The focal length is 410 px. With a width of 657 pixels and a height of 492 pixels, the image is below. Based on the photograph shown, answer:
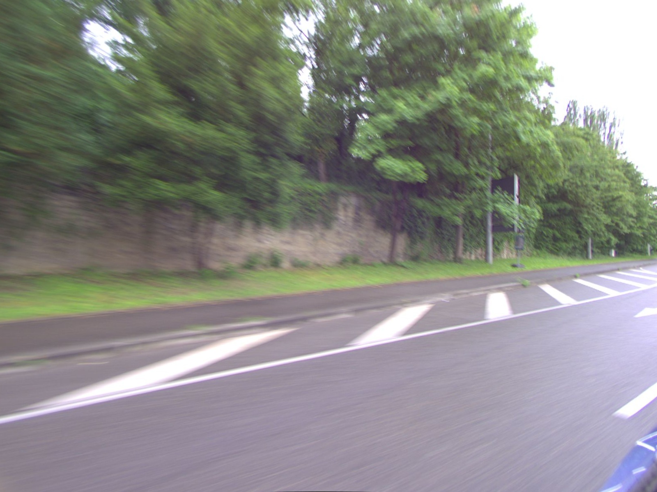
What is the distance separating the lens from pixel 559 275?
18848 mm

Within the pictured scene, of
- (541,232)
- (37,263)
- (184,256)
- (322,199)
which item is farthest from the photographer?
(541,232)

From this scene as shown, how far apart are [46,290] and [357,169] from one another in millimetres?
16655

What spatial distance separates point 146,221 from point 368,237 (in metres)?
10.9

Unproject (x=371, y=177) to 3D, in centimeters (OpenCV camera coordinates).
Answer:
(251, -388, 2395)

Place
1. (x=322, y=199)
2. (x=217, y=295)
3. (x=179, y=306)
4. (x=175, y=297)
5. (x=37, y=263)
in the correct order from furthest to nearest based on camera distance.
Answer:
(x=322, y=199), (x=37, y=263), (x=217, y=295), (x=175, y=297), (x=179, y=306)

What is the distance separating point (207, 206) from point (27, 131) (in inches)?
147

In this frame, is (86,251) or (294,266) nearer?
(86,251)

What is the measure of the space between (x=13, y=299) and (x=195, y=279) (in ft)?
15.2

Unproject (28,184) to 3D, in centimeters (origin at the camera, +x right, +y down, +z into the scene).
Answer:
(-688, -137, 925)

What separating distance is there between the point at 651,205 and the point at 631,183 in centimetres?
650

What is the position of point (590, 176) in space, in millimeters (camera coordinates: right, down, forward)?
(23726, -6060, 37214)

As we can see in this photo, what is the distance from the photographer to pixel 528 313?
908 centimetres

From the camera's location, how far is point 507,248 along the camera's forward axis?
32.6 m

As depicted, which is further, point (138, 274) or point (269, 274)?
point (269, 274)

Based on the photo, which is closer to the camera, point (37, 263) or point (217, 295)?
point (217, 295)

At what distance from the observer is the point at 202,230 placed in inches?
563

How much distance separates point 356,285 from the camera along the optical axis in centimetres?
1262

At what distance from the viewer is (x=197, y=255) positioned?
12972 millimetres

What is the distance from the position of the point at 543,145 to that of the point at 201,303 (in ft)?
75.0

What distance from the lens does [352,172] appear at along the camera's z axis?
22199mm

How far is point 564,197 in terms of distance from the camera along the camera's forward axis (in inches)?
1467

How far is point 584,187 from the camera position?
1409 inches
